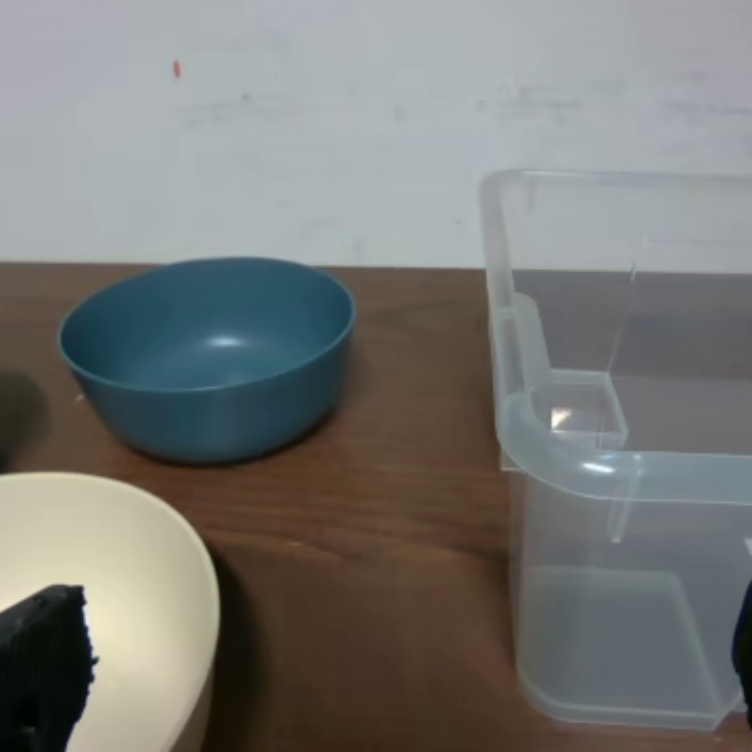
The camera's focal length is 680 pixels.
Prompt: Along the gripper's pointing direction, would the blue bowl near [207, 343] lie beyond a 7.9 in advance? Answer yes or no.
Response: yes

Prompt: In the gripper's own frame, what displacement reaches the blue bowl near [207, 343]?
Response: Move 5.2 in to the left, 4.5 in down and 14.3 in forward.

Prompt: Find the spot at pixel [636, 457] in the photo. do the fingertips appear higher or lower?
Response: In the photo, the fingertips appear lower than the spot at pixel [636, 457].

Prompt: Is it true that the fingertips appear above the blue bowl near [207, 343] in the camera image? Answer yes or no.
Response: No.

